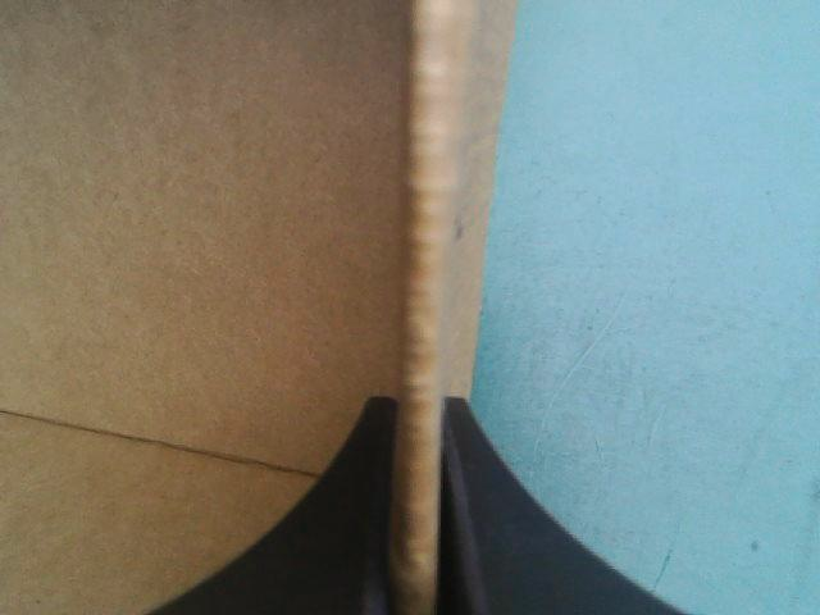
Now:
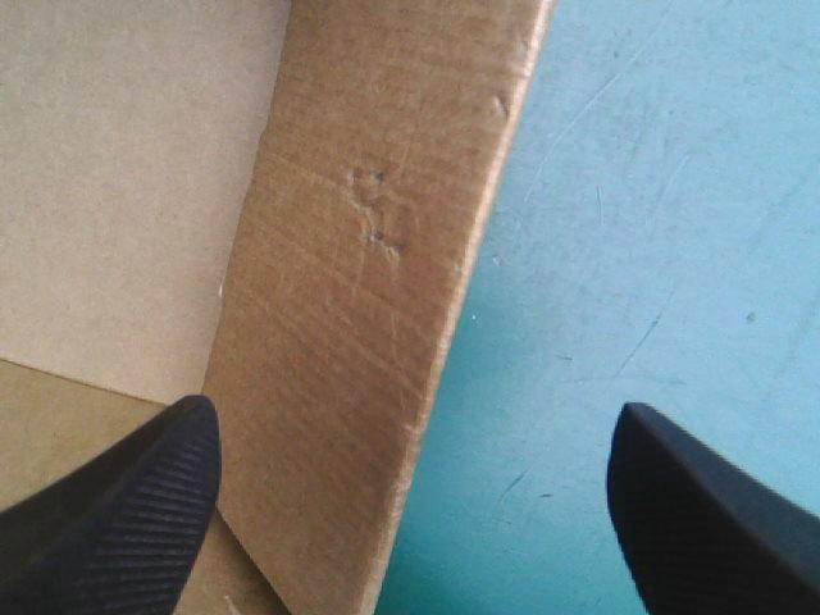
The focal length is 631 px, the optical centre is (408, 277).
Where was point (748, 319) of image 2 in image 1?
[753, 547]
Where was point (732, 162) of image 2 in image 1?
[704, 406]
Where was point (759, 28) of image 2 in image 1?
[700, 299]
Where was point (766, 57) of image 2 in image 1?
[712, 320]
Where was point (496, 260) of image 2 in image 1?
hidden
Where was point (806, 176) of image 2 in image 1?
[771, 413]
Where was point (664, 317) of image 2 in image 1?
[675, 551]
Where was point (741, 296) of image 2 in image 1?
[741, 526]
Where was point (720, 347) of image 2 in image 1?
[733, 578]
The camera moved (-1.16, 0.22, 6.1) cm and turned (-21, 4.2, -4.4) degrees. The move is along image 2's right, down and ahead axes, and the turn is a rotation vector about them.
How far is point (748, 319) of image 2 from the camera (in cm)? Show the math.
In image 1: (753, 547)
Lens distortion: small
Without the rotation = (753, 547) rotated by (21, -4.2, 4.4) degrees = (658, 317)
Disparity in x = 658 - 748 = -90 px
Pixels from centre = 658 - 408 = 250 px
Depth = (focal length * move right - pixels from centre * move ahead) / disparity = (631 * (-1.16) - 250 * 6.1) / (-90) = (-731.96 - 1525) / (-90) = -2256.96 / (-90) = 25.1 cm
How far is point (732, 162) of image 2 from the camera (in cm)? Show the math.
In image 1: (704, 406)
Lens distortion: small
Without the rotation = (704, 406) rotated by (21, -4.2, 4.4) degrees = (644, 192)
Disparity in x = 644 - 732 = -88 px
Pixels from centre = 644 - 408 = 236 px
Depth = (focal length * move right - pixels from centre * move ahead) / disparity = (631 * (-1.16) - 236 * 6.1) / (-88) = (-731.96 - 1439.6) / (-88) = -2171.56 / (-88) = 24.7 cm
